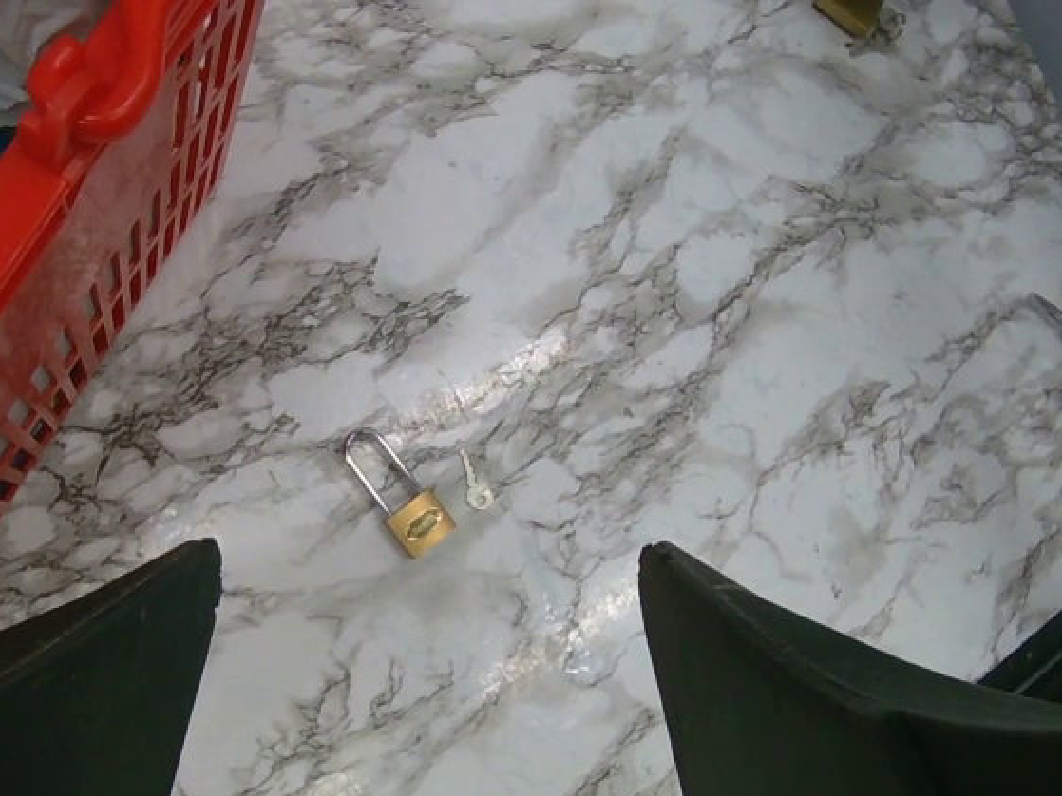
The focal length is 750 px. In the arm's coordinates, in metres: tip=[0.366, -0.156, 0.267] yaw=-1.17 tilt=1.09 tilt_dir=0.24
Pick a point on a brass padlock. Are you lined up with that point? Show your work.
Brass padlock: at (422, 521)
Going straight down, the gripper lands at: (309, 588)
Error right in the image ≈ 0.057 m
Error up in the image ≈ 0.035 m
Image right, in the arm's axes = (cos(yaw), sin(yaw)) = (cos(-1.17), sin(-1.17)) = (0.390, -0.921)
Image up, in the arm's axes = (-sin(yaw), cos(yaw)) = (0.921, 0.390)
Move = error right · image right + error up · image up = 0.057 · (0.390, -0.921) + 0.035 · (0.921, 0.390) = (0.054, -0.039) m
Target = tip + move = (0.366, -0.156) + (0.054, -0.039) = (0.420, -0.195) m
Distance to move = √(0.054² + (-0.039)²) = 0.067 m
Lined up (within 0.02 m)? 0.067 ≥ 0.02, so no
